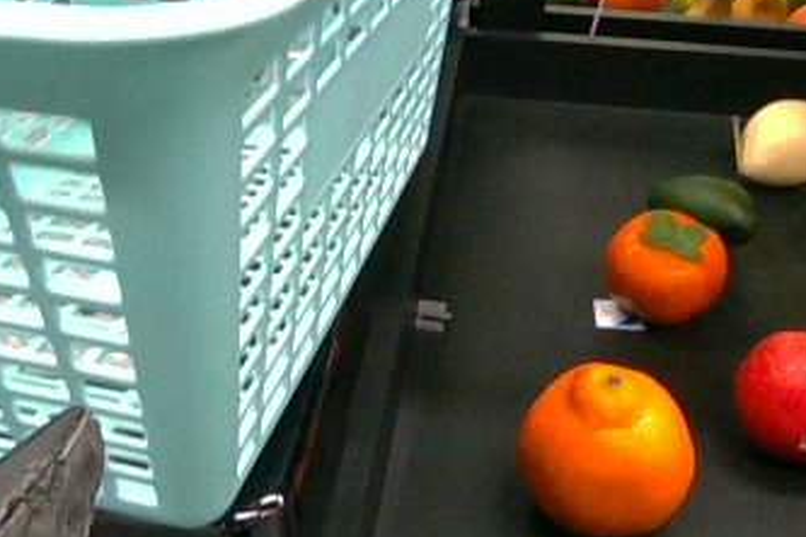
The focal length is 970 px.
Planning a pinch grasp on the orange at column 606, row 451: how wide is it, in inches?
About 3.5 in, judging by the image.
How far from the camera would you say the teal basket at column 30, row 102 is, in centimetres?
20.7 cm from the camera.
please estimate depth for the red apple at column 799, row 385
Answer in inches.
The depth is 21.2 in.
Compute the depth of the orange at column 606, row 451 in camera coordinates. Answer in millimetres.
Estimated at 475 mm.
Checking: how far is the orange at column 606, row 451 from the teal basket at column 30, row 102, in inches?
About 13.8 in, straight-line.
